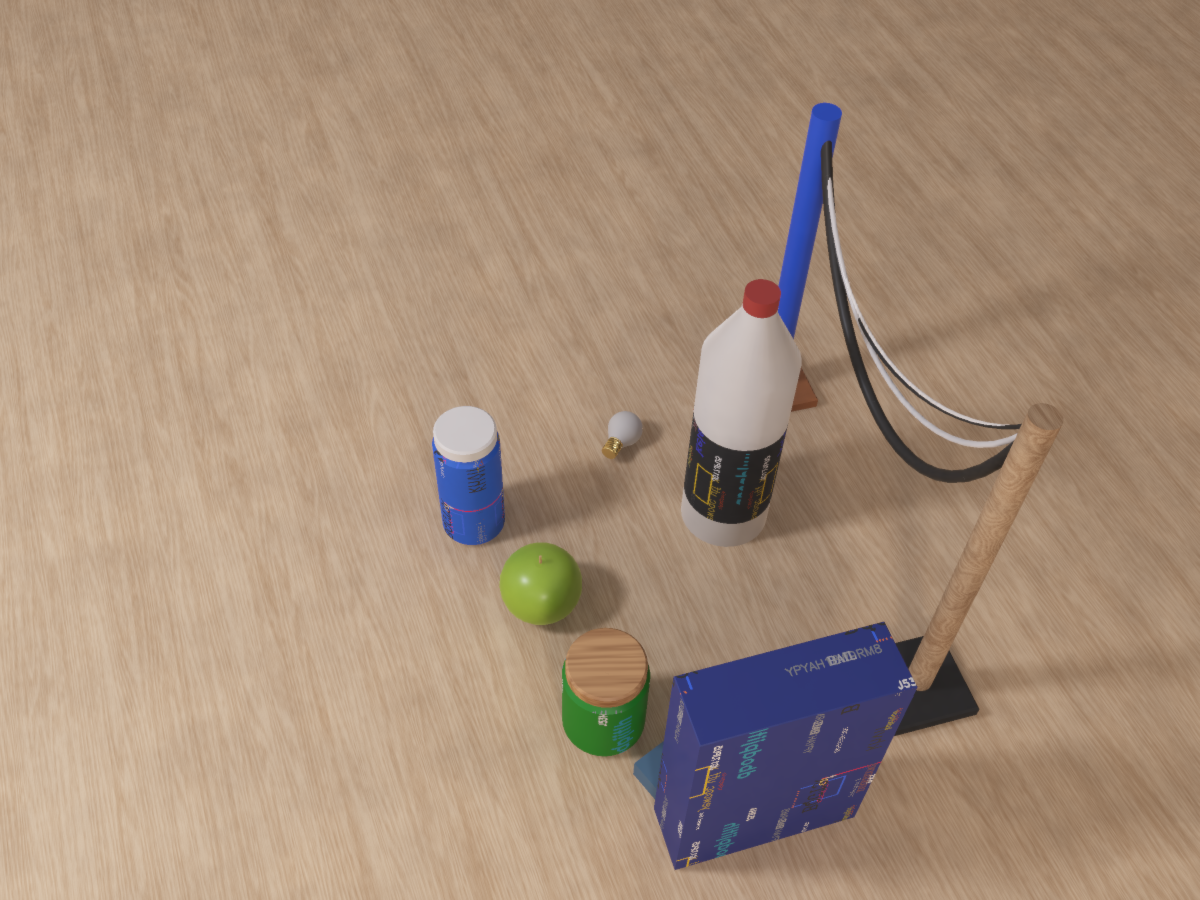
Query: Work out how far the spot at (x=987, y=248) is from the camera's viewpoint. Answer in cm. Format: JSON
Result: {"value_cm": 150.8}
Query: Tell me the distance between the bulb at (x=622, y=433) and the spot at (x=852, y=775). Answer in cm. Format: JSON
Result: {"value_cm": 44.8}
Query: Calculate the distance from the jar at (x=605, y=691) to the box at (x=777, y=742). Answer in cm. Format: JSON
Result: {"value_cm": 18.2}
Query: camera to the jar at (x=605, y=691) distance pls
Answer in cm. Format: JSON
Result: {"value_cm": 100.1}
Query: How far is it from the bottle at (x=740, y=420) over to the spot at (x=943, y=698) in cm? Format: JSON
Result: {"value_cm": 31.7}
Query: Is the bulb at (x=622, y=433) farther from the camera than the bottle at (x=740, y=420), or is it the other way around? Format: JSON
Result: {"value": "bulb"}
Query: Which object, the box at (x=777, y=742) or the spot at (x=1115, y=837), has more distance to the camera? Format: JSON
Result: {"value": "spot at (x=1115, y=837)"}
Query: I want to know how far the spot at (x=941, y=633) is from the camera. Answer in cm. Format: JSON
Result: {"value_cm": 103.2}
